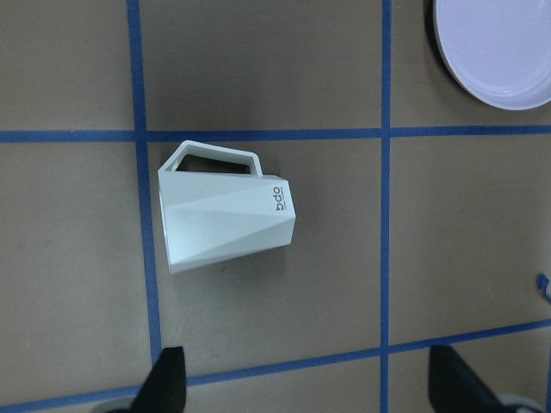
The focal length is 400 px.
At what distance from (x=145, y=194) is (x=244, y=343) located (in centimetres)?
17.8

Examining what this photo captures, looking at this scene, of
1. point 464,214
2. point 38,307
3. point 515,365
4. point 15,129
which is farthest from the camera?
point 515,365

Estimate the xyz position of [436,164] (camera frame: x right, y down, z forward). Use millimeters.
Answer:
(170, -45, 431)

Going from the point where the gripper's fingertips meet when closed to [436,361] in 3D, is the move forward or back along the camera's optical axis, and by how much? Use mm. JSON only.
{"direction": "back", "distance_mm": 22}

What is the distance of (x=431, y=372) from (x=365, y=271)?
28.6 cm

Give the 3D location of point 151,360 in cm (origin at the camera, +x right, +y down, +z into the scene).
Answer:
(-12.2, 14.9, 38.3)

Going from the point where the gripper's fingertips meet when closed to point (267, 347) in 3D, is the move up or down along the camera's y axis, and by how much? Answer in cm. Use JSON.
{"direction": "down", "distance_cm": 8.7}

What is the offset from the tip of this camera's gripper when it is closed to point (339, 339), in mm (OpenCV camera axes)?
(53, 86, 269)

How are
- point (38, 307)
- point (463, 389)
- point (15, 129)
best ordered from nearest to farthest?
1. point (463, 389)
2. point (15, 129)
3. point (38, 307)

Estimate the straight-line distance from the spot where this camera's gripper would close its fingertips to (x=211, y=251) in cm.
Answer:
16.7

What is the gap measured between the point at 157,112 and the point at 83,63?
7.1 centimetres

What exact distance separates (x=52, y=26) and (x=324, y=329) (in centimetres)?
37.8

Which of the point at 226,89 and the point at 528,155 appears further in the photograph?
the point at 528,155

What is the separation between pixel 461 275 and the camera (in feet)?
1.503

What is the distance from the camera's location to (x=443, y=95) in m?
0.421

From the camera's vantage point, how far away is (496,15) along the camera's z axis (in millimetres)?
419

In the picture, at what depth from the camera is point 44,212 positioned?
0.343 meters

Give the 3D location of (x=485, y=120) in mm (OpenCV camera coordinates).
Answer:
(227, -94, 438)

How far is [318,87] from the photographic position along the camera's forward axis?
387 mm

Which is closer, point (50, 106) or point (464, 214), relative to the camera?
point (50, 106)

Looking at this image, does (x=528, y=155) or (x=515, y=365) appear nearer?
(x=528, y=155)

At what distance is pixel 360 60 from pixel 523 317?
1.214 ft

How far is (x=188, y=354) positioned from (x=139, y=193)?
0.165 m

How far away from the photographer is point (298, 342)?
41.8cm

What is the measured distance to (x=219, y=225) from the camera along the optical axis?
12.17 inches

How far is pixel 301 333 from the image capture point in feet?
1.371

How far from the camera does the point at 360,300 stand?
43.0 cm
